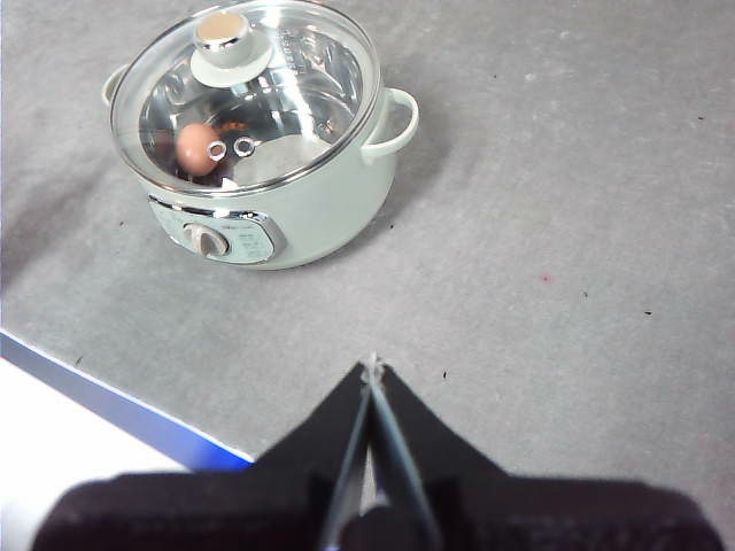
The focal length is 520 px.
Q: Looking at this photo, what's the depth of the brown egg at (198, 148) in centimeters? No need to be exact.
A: About 49 centimeters
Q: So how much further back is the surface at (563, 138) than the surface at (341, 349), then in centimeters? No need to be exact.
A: About 8 centimeters
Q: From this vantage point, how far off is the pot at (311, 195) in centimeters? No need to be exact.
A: About 42 centimeters
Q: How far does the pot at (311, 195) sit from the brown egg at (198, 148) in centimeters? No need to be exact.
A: About 14 centimeters
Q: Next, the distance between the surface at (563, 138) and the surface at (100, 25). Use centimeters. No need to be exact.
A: About 66 centimeters
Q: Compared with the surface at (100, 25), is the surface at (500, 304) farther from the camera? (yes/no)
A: No
